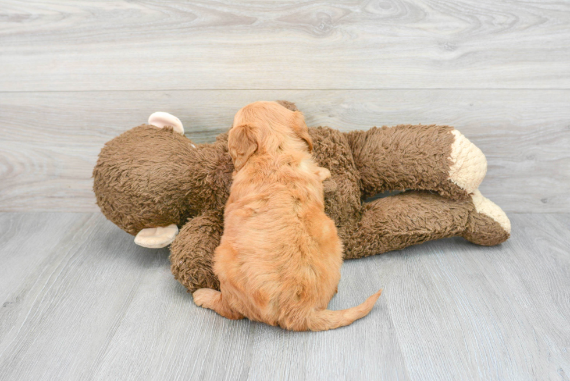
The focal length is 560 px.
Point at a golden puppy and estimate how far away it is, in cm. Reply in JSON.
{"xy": [277, 229], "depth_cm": 64.4}
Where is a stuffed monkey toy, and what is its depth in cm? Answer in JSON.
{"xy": [357, 165], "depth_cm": 81.8}
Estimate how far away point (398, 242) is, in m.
0.794
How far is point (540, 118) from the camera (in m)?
0.859
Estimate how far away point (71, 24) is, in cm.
82.7
